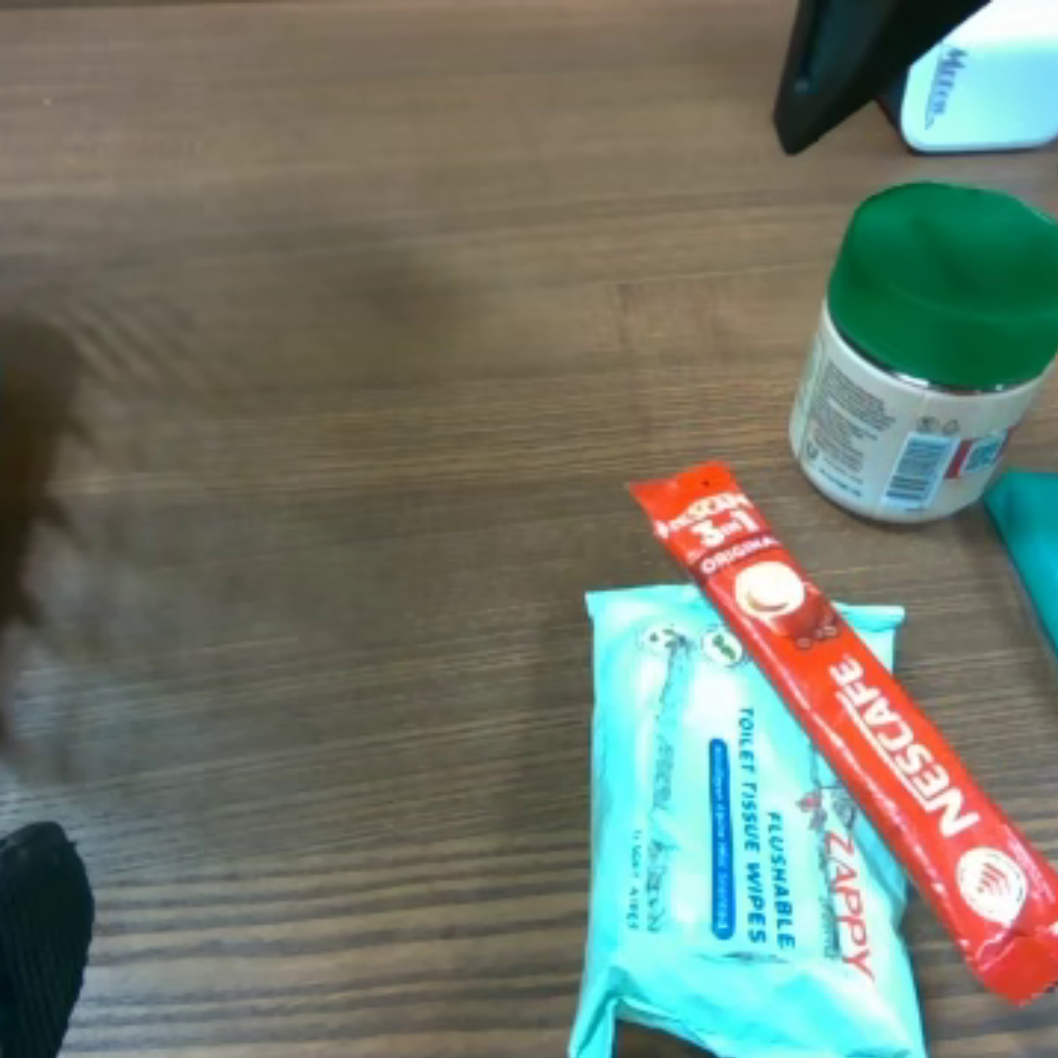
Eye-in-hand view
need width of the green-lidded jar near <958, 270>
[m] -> 0.061
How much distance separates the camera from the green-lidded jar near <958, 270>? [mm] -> 254
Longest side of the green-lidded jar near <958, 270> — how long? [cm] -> 9.9
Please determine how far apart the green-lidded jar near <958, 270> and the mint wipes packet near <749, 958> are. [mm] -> 180
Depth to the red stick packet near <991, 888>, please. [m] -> 0.199
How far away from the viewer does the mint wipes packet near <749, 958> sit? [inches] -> 7.4
